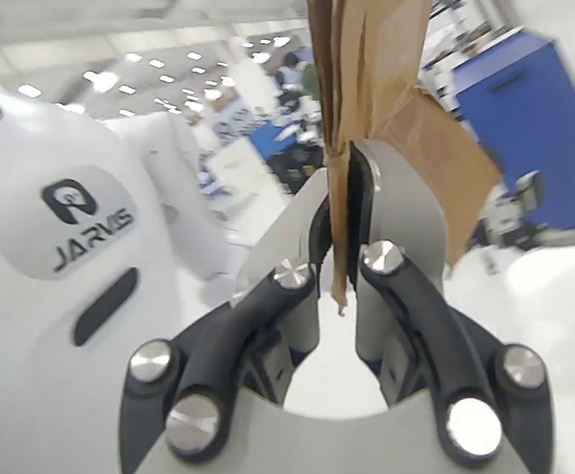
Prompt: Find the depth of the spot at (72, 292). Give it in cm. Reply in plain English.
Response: Its depth is about 25.6 cm.

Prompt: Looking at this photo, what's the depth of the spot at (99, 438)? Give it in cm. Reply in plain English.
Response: The camera is 27.7 cm from the spot at (99, 438).

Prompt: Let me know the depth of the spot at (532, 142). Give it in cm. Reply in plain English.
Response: It's roughly 132.6 cm from the lens.

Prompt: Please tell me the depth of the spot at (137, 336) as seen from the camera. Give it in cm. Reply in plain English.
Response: 31.6 cm, roughly.

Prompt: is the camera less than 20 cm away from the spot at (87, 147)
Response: No.

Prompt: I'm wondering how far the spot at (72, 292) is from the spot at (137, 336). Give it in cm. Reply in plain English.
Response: That's roughly 7.5 cm.

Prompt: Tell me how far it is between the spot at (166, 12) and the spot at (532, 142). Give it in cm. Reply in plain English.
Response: It comes to 639.5 cm.

